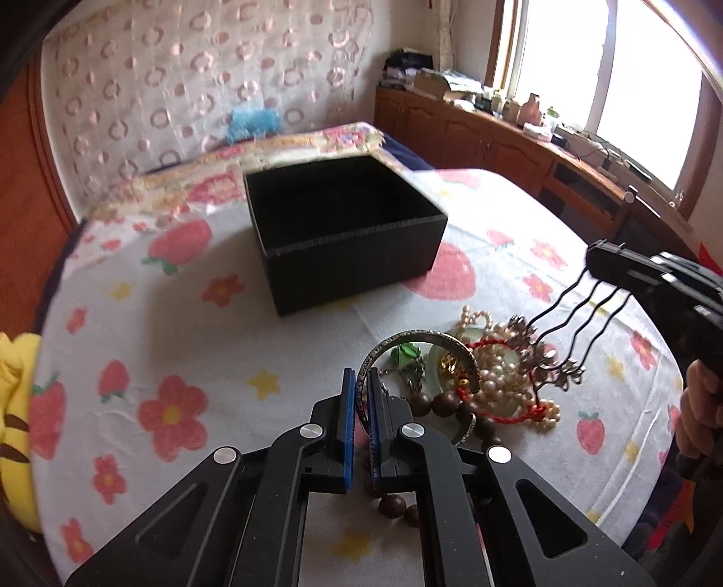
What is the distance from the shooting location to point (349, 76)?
1519 millimetres

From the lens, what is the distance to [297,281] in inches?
6.53

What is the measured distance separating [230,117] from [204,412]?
2.04 metres

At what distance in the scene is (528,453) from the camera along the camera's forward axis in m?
0.13

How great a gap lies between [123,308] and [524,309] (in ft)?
1.15

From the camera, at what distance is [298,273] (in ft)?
0.53

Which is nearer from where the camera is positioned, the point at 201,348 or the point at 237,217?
the point at 201,348

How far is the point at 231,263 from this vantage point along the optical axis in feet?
0.72

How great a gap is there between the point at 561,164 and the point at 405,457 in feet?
4.54

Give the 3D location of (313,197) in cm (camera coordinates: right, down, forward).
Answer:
(-4.6, -10.6, 25.0)

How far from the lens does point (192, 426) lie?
0.13m

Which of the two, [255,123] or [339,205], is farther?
[255,123]

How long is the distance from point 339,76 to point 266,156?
1.14 m

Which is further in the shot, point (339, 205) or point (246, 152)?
point (246, 152)

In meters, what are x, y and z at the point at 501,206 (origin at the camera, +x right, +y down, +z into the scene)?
(0.189, -0.136, 0.323)

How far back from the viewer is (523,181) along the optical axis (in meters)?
1.10

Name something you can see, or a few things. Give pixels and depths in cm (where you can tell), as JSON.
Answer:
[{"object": "black hair comb", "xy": [579, 325], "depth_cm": 20.3}, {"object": "open black box", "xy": [344, 226]}, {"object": "silver bangle", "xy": [420, 350]}, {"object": "cluttered wooden cabinet", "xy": [520, 140], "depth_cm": 99.9}]

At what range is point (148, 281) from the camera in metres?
0.20
